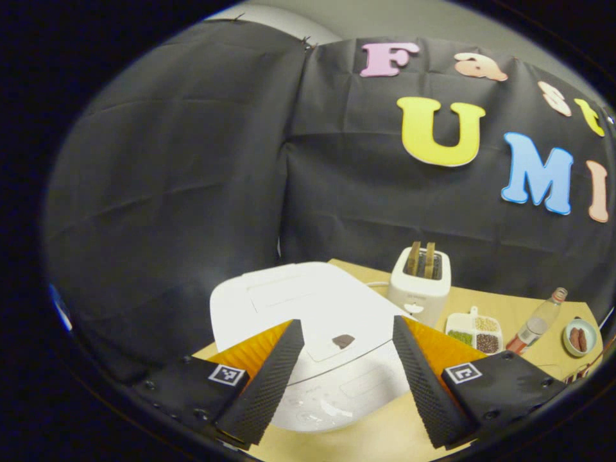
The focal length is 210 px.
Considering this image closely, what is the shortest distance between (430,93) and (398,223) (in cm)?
60.9

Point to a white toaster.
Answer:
[419, 284]

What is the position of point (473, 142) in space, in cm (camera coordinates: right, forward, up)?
(53.4, 46.2, 35.2)

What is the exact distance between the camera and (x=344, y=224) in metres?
0.822

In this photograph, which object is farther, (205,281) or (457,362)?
(205,281)

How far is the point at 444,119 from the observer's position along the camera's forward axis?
1.653ft

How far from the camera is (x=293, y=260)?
1.037 meters

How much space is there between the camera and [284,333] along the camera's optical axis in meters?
0.122

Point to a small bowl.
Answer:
(580, 337)

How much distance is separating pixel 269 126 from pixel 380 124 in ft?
1.625

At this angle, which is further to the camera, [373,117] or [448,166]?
[373,117]

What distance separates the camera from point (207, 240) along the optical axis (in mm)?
745

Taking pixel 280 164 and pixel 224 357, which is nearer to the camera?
pixel 224 357

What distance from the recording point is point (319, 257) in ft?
3.076

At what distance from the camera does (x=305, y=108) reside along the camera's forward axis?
81.2 centimetres

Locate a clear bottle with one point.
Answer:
[536, 323]

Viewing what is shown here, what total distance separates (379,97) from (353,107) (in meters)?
0.117

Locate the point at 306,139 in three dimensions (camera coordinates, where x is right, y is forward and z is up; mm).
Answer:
(-24, 845, 466)

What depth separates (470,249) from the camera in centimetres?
54.9

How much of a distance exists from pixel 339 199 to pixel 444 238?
0.444 meters

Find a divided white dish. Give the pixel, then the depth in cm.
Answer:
(476,330), 34.3 cm
